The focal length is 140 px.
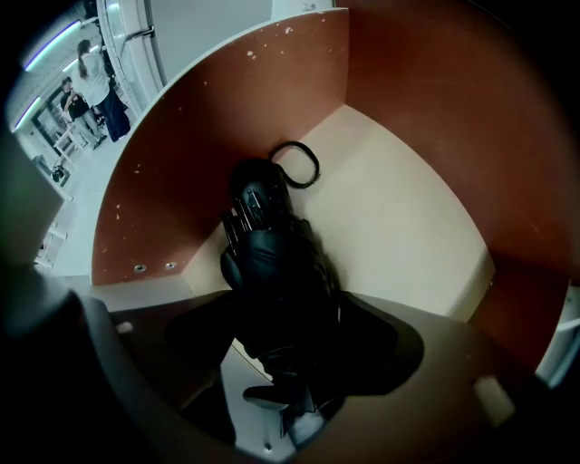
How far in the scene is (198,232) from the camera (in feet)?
0.386

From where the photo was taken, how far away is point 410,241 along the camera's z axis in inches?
3.64

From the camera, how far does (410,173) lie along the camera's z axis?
94 mm

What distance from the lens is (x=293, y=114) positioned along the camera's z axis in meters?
0.092

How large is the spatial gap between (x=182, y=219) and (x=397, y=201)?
0.177m

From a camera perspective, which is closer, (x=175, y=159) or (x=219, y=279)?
(x=175, y=159)

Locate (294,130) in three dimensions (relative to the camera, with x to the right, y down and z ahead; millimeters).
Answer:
(2, -85, 106)

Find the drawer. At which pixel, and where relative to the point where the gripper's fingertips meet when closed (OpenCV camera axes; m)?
(408, 227), offset (0.104, -0.052, -0.013)

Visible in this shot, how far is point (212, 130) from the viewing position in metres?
0.063

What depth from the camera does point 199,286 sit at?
0.133m

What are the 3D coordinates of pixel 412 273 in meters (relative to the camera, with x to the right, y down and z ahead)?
(0.102, 0.040, 0.090)

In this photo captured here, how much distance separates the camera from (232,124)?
69 millimetres

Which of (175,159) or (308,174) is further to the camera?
(308,174)

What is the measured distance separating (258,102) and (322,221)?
3.80 inches

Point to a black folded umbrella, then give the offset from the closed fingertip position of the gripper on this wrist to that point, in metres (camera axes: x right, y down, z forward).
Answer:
(260, 178), offset (-0.015, -0.087, -0.013)

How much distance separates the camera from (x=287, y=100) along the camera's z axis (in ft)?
0.257

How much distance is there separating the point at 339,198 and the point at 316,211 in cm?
2.3

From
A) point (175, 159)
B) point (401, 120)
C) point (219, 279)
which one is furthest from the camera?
point (219, 279)

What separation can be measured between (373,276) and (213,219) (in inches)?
6.00
